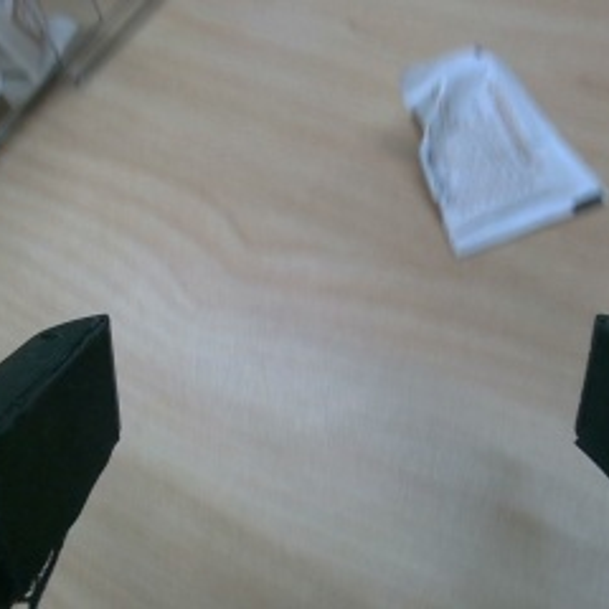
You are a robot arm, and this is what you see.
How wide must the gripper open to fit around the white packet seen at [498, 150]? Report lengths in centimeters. The white packet seen at [498, 150]: about 4 centimeters.
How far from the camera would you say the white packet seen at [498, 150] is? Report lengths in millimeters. Around 174 millimeters.
